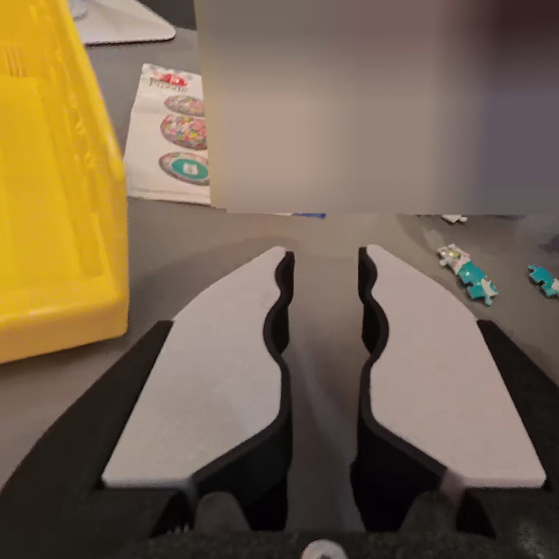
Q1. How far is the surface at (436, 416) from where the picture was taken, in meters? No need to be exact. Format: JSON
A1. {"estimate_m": 0.07}

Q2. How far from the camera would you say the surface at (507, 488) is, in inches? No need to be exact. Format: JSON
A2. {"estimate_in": 2}

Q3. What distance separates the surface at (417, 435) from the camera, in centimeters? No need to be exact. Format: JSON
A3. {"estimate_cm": 7}

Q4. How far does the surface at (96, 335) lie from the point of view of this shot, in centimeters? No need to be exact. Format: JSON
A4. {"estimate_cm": 18}

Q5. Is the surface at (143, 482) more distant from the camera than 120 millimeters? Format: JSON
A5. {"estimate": false}

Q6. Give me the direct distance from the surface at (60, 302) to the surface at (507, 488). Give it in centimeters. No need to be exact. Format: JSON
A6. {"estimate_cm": 16}

